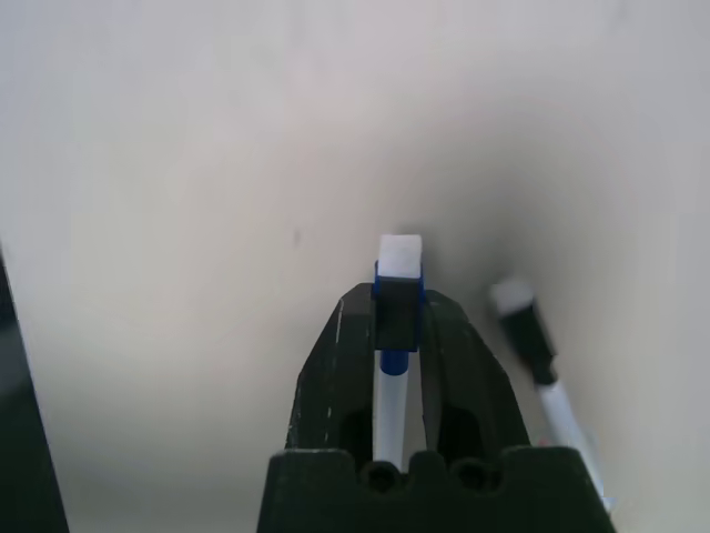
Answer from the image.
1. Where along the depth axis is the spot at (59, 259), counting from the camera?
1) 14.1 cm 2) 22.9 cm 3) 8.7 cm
1)
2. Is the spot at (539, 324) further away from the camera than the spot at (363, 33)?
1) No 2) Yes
2)
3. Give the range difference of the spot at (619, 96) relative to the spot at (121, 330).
-2.1 cm
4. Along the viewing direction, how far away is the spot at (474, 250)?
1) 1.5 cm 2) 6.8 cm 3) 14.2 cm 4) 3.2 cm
3)
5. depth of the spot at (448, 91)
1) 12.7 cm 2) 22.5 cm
1)
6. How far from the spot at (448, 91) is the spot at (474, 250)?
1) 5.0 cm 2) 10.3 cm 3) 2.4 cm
1)
